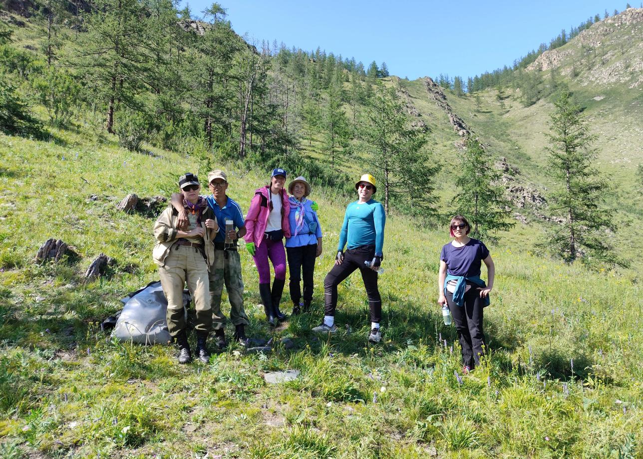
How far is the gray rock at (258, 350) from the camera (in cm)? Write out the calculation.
Edges: (245, 350), (272, 348)
Physical span ~ 33.9 cm
Span in pixels = sqrt((272 - 245)**2 + (350 - 348)**2) = 27 px
Focal length ~ 320 px
Depth = focal length * physical span / span in pixels = 320 * 33.9 / 27 = 401.8 cm
